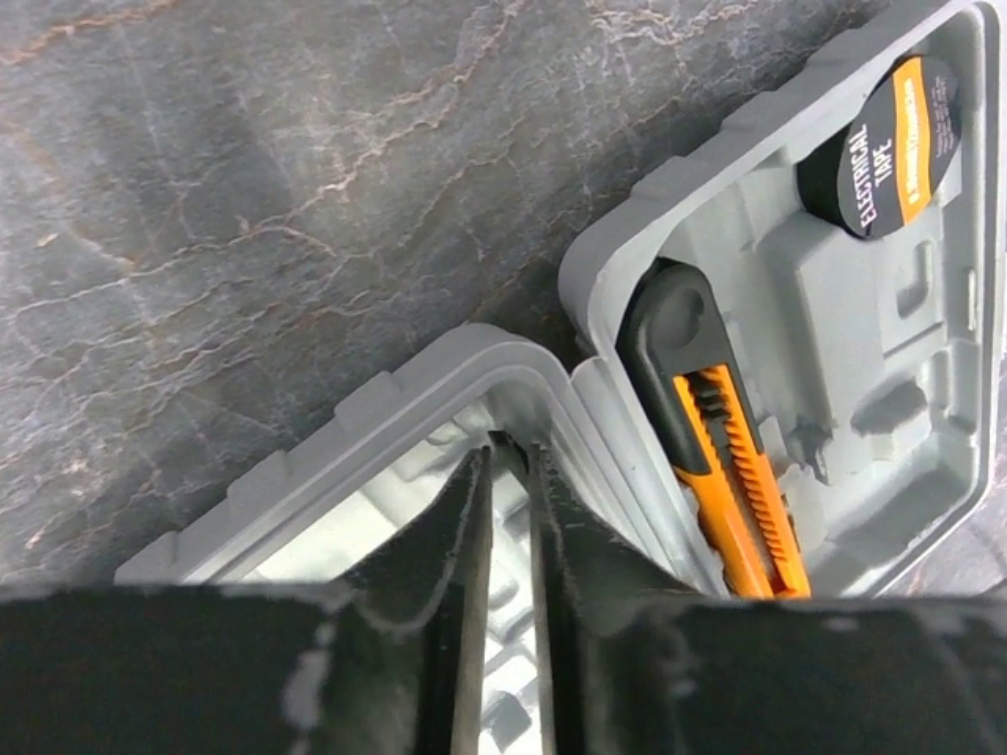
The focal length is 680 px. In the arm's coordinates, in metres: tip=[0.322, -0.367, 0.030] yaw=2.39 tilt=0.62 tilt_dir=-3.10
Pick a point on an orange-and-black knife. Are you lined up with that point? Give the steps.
Orange-and-black knife: at (677, 354)
Spot straight below the gripper: (476, 427)
Error right in the image ≈ 0.040 m
Error up in the image ≈ 0.021 m
Image right, in the arm's axes = (cos(yaw), sin(yaw)) = (cos(2.39), sin(2.39)) = (-0.731, 0.683)
Image up, in the arm's axes = (-sin(yaw), cos(yaw)) = (-0.683, -0.731)
Move = error right × image right + error up × image up = 0.040 × (-0.731, 0.683) + 0.021 × (-0.683, -0.731) = (-0.044, 0.012) m
Target = tip + move = (0.322, -0.367) + (-0.044, 0.012) = (0.278, -0.355) m
Distance to move = √((-0.044)² + 0.012²) = 0.046 m
Lined up (within 0.02 m)? 0.046 ≥ 0.02, so no
